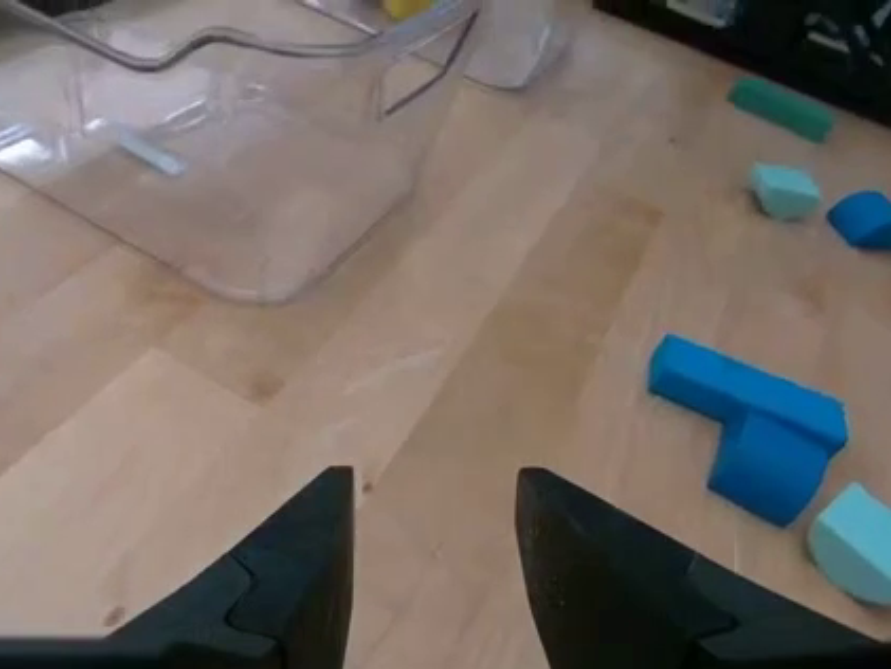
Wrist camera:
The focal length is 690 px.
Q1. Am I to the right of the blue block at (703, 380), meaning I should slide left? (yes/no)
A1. No.

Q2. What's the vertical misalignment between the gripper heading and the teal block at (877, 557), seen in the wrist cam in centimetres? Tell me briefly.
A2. Offset is 7.3 cm down.

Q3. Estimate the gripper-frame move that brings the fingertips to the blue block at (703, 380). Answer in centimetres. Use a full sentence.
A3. You'd move 12.2 cm to the right, 3.3 cm down and 15.9 cm forward.

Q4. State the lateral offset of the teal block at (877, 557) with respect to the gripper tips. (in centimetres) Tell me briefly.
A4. 15.7 cm to the right, roughly.

